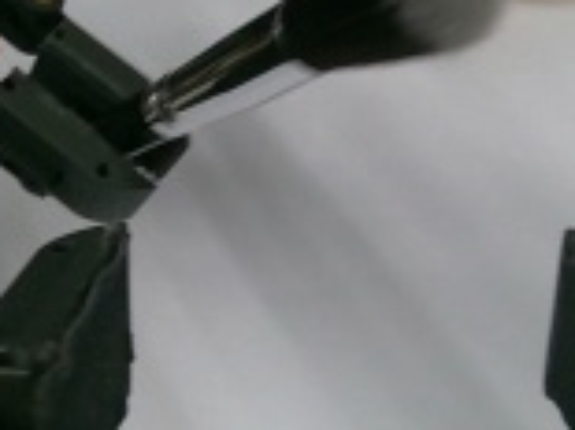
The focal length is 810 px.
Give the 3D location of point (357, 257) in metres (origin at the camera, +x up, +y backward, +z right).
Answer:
(-0.014, -0.261, 0.022)

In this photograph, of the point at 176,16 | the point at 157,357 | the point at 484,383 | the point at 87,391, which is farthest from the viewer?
the point at 176,16

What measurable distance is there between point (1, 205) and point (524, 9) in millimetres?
212

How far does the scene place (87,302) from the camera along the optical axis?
0.082 meters

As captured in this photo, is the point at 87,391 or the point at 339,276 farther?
the point at 339,276

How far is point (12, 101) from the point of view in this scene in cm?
17.3

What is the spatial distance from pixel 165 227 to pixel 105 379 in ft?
0.648

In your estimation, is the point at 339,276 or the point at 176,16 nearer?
the point at 339,276

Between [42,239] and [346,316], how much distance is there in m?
0.117

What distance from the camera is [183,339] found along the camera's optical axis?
0.256 m

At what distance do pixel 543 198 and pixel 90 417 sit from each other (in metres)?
0.207

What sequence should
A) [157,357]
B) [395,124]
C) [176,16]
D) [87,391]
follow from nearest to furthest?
[87,391] → [157,357] → [395,124] → [176,16]

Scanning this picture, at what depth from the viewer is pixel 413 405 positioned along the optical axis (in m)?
0.229

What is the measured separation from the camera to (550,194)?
260 millimetres

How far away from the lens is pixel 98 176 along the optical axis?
0.176 meters

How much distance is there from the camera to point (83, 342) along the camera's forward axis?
0.078 metres

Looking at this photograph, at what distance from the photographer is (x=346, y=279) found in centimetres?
25.7

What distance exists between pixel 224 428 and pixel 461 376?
0.231 feet

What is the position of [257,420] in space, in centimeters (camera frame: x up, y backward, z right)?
(-6.0, -23.6, -0.9)

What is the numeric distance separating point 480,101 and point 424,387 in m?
0.109

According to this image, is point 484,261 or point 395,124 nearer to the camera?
point 484,261

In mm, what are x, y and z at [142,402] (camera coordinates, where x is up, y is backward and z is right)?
(-58, -247, -45)

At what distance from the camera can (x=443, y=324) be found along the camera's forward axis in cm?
24.2
